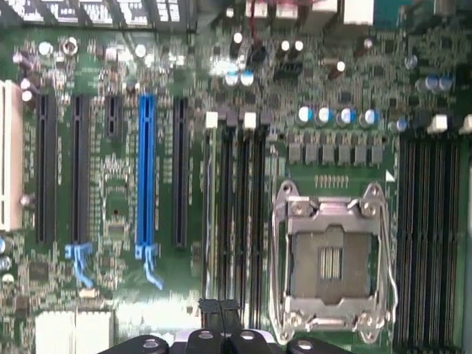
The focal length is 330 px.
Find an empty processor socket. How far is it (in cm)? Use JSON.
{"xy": [332, 257], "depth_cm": 21.1}
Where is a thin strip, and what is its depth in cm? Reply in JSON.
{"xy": [208, 211], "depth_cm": 21.0}
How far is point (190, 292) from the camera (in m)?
0.21
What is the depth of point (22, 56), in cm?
19.5
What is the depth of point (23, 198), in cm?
19.4
